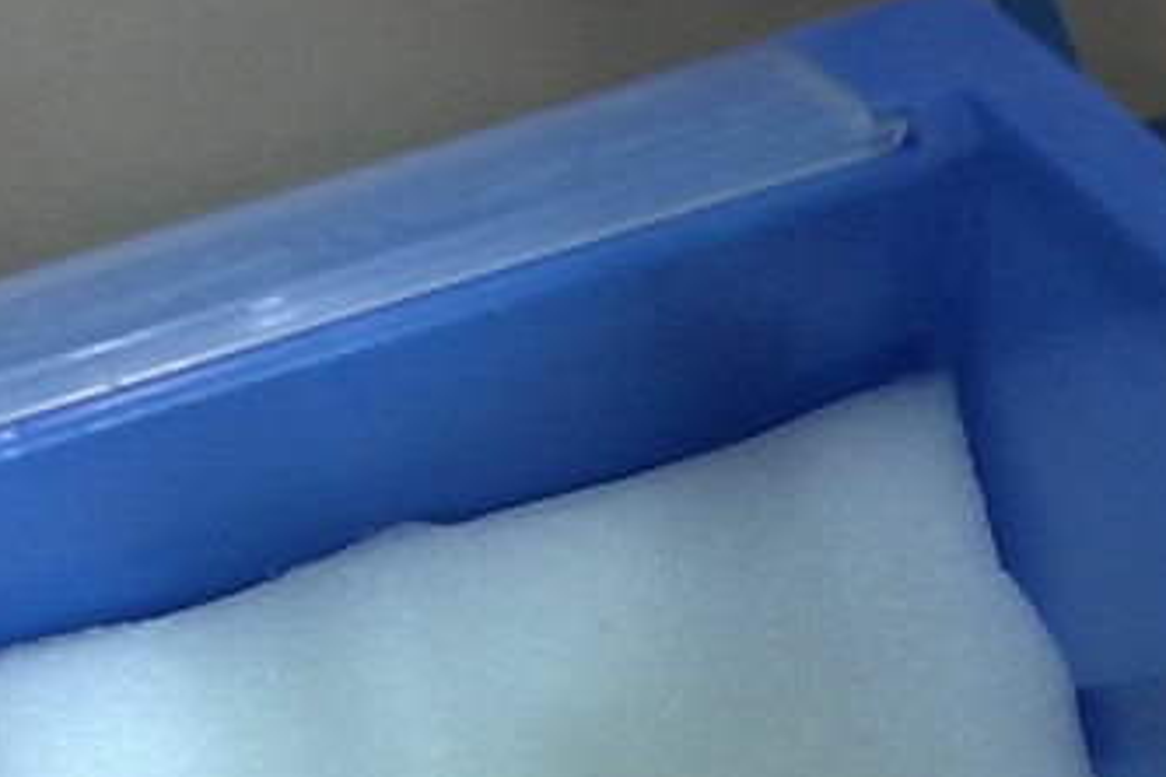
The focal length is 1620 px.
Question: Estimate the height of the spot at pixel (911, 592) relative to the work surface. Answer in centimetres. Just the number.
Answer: 2.9

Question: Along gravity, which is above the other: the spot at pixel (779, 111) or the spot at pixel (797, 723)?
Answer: spot at pixel (779, 111)

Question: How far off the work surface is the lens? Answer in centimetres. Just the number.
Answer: 27.1

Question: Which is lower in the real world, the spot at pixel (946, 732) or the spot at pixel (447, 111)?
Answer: spot at pixel (447, 111)

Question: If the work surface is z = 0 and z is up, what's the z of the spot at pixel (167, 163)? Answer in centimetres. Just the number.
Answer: 0.0

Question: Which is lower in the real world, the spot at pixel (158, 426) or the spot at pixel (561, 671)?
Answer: spot at pixel (561, 671)

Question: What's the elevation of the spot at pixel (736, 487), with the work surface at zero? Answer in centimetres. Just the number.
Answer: 2.9

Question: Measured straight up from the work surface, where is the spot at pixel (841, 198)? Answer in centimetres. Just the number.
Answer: 6.6

